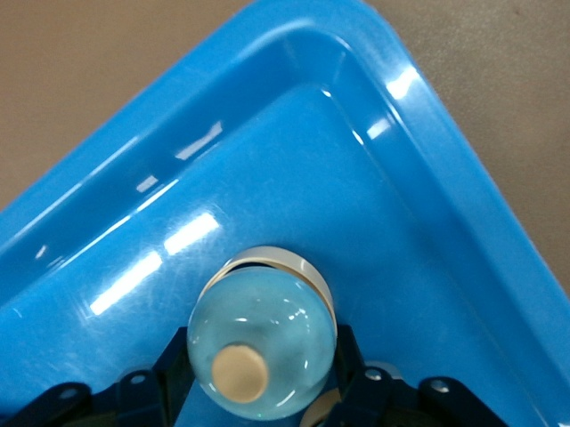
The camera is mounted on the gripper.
The scene depth at the spot at [146, 404] is 0.095 metres.
The spot at [451, 245] and the spot at [81, 371] are 0.188 metres apart.
The distance between the lens and the spot at [258, 405] is 0.121 metres.
